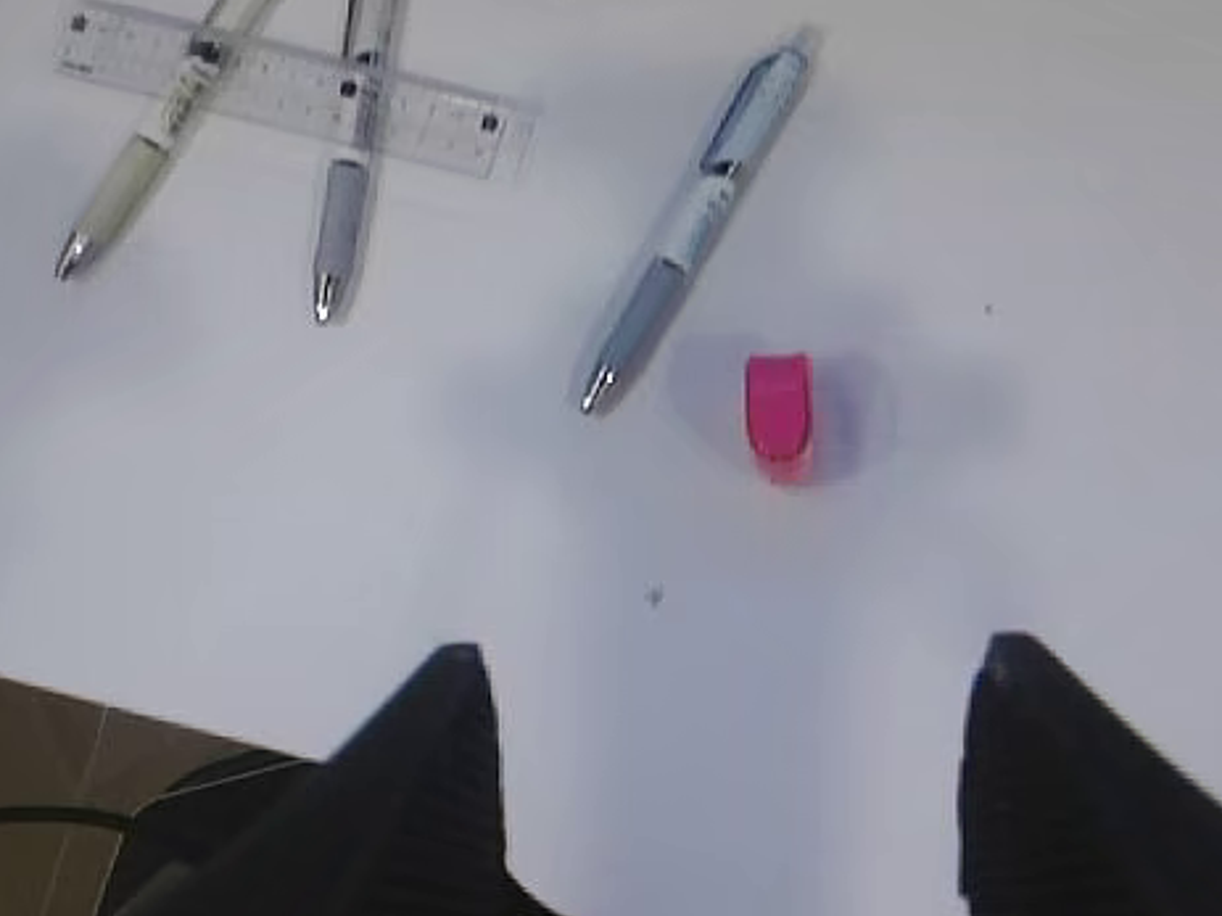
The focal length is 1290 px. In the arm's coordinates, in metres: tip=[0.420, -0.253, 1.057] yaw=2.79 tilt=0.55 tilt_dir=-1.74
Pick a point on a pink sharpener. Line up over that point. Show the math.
Pink sharpener: at (777, 381)
Where the gripper would land: (806, 590)
Offset right in the image ≈ -0.007 m
Offset up in the image ≈ 0.060 m
Image right, in the arm's axes = (cos(yaw), sin(yaw)) = (cos(2.79), sin(2.79)) = (-0.939, 0.344)
Image up, in the arm's axes = (-sin(yaw), cos(yaw)) = (-0.344, -0.939)
Move = offset right × image right + offset up × image up = -0.007 × (-0.939, 0.344) + 0.060 × (-0.344, -0.939) = (-0.014, -0.059) m
New position = tip + move = (0.420, -0.253) + (-0.014, -0.059) = (0.406, -0.312) m
Length of the move = √((-0.014)² + (-0.059)²) = 0.061 m
Lined up before the move (within 0.02 m)? 0.061 ≥ 0.02, so no
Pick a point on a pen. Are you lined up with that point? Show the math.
Pen: at (766, 96)
Where the gripper would land: (806, 590)
Offset right in the image ≈ -0.010 m
Offset up in the image ≈ 0.159 m
Image right, in the arm's axes = (cos(yaw), sin(yaw)) = (cos(2.79), sin(2.79)) = (-0.939, 0.344)
Image up, in the arm's axes = (-sin(yaw), cos(yaw)) = (-0.344, -0.939)
Move = offset right × image right + offset up × image up = -0.010 × (-0.939, 0.344) + 0.159 × (-0.344, -0.939) = (-0.045, -0.153) m
New position = tip + move = (0.420, -0.253) + (-0.045, -0.153) = (0.375, -0.406) m
Length of the move = √((-0.045)² + (-0.153)²) = 0.159 m
Lined up (within 0.02 m)? 0.159 ≥ 0.02, so no
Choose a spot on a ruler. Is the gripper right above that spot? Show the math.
Ruler: at (122, 46)
Where the gripper would land: (806, 590)
Offset right in the image ≈ -0.233 m
Offset up in the image ≈ 0.188 m
Image right, in the arm's axes = (cos(yaw), sin(yaw)) = (cos(2.79), sin(2.79)) = (-0.939, 0.344)
Image up, in the arm's axes = (-sin(yaw), cos(yaw)) = (-0.344, -0.939)
Move = offset right × image right + offset up × image up = -0.233 × (-0.939, 0.344) + 0.188 × (-0.344, -0.939) = (0.154, -0.257) m
New position = tip + move = (0.420, -0.253) + (0.154, -0.257) = (0.574, -0.510) m
Length of the move = √(0.154² + (-0.257)²) = 0.300 m
Lined up (within 0.02 m)? 0.300 ≥ 0.02, so no
